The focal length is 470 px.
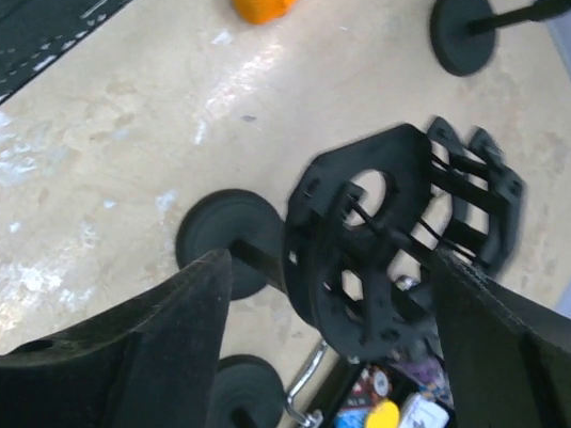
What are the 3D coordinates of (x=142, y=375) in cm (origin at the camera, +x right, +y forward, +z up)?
(-2.5, 8.6, -2.9)

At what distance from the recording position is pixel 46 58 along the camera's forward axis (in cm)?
38.2

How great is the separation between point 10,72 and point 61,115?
0.150 ft

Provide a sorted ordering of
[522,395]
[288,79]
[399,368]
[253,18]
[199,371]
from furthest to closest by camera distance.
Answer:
[399,368] → [288,79] → [253,18] → [199,371] → [522,395]

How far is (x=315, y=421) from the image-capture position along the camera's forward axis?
0.496 metres

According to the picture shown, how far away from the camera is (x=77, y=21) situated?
1.269 ft

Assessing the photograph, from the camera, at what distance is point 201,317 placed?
0.119 m

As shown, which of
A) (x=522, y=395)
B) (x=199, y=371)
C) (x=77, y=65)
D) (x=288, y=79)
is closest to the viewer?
(x=522, y=395)

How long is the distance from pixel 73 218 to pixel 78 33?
151 millimetres

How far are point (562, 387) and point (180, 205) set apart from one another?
0.405m

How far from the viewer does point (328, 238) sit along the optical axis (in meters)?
0.183

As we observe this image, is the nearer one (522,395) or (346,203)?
(522,395)

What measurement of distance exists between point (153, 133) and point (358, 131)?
8.63 inches

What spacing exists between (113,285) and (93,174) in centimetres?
9.9

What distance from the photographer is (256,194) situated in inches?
18.35

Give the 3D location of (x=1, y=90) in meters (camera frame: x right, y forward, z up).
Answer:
(-0.215, 0.372, 0.095)

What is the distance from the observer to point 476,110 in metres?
0.588

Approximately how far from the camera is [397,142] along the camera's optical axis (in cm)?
20.1

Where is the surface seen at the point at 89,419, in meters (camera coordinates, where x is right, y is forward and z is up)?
(-0.028, 0.071, -0.030)

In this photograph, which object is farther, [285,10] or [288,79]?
[288,79]

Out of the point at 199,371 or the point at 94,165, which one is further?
the point at 94,165

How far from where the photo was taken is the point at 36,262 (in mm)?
401

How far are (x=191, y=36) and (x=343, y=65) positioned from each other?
163 millimetres
